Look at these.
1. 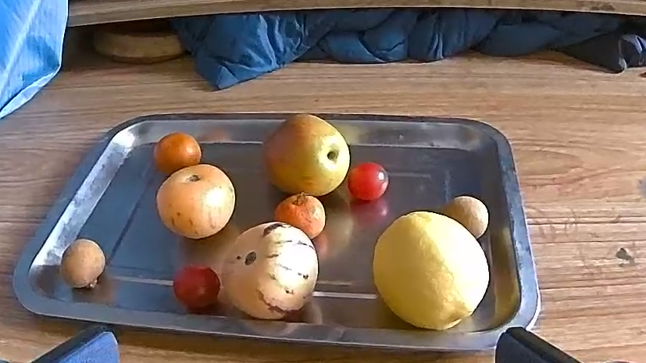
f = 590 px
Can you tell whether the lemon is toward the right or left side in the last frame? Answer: Right
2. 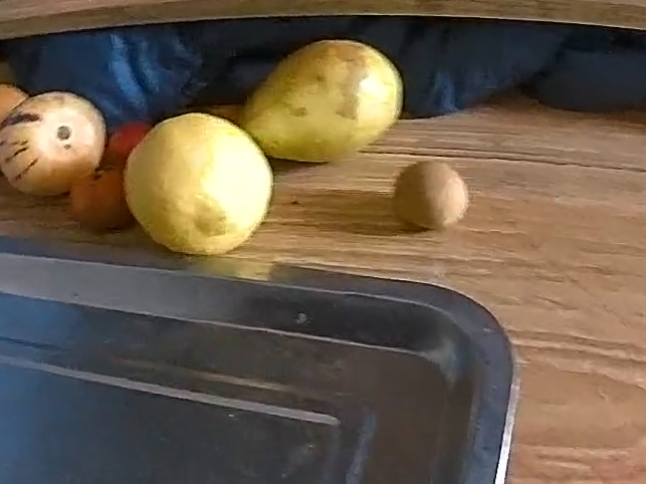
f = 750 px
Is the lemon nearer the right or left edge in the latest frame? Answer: Left
